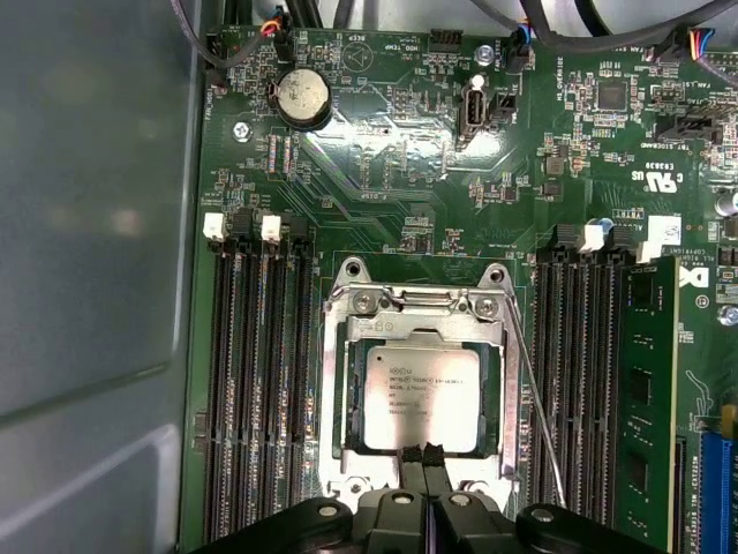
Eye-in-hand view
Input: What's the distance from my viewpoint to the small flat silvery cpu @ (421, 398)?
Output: 6.7 in.
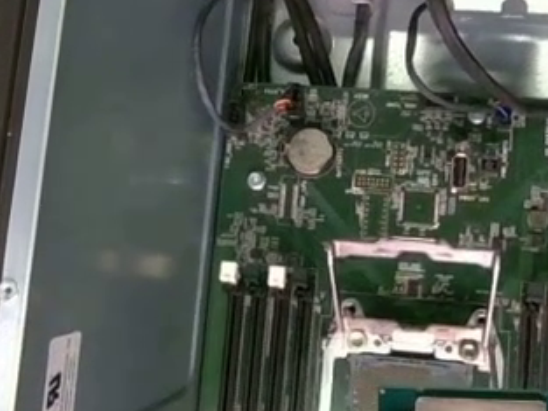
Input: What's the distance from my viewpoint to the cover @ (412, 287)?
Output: 11.5 in.
